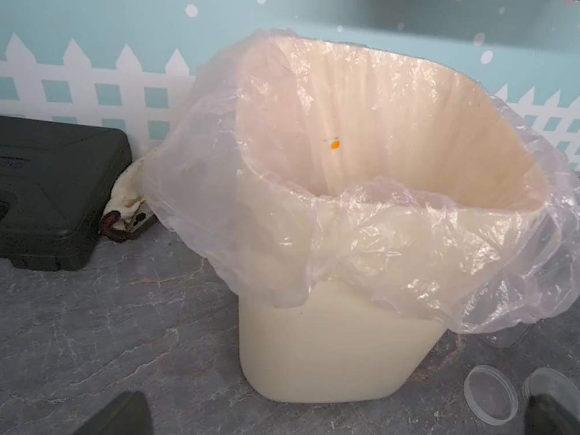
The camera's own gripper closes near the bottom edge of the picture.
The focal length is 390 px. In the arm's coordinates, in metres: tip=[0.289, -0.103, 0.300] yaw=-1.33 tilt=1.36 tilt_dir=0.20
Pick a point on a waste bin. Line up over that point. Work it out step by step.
Waste bin: pixel (331, 359)
Going straight down, the gripper lands: below the image
Gap right in the image ≈ 0.031 m
Gap up in the image ≈ 0.114 m
Image right, in the arm's axes = (cos(yaw), sin(yaw)) = (cos(-1.33), sin(-1.33)) = (0.238, -0.971)
Image up, in the arm's axes = (-sin(yaw), cos(yaw)) = (0.971, 0.238)
Move = gap right · image right + gap up · image up = 0.031 · (0.238, -0.971) + 0.114 · (0.971, 0.238) = (0.118, -0.003) m
Goal = tip + move = (0.289, -0.103) + (0.118, -0.003) = (0.407, -0.106) m
Length of the move = √(0.118² + (-0.003)²) = 0.118 m
Lined up before the move (within 0.02 m)? 0.118 ≥ 0.02, so no
